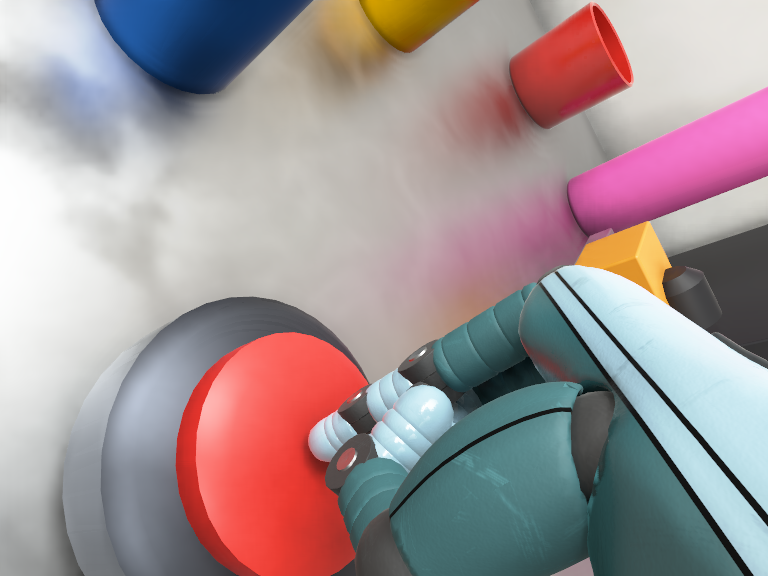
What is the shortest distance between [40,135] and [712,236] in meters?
0.735

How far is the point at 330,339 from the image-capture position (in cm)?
19.0

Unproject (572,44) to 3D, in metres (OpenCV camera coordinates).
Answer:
(0.169, -0.218, 0.492)

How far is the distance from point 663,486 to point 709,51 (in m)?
0.708

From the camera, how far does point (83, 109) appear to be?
19.9 centimetres

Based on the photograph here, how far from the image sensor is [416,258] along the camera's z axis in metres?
0.324

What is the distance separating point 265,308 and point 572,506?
121 mm

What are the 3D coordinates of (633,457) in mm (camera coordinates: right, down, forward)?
(30, 20, 65)

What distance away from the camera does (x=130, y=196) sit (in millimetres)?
202

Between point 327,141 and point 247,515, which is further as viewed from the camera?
point 327,141

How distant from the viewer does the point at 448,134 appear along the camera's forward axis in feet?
1.327

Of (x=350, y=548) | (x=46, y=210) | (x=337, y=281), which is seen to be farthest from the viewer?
(x=337, y=281)

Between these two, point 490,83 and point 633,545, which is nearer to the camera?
point 633,545

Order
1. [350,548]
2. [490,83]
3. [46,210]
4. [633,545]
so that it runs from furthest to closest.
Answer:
1. [490,83]
2. [46,210]
3. [350,548]
4. [633,545]

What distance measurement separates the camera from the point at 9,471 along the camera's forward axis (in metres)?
0.149

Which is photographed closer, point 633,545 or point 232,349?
point 633,545

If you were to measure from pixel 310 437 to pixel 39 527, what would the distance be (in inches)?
3.11

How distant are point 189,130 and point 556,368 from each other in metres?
0.194

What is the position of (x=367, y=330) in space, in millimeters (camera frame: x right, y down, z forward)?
(-8, 21, 273)

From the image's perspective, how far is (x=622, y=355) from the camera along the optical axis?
81 millimetres

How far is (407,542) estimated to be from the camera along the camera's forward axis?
84mm

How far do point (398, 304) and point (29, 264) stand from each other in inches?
6.86

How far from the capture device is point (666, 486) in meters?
0.060
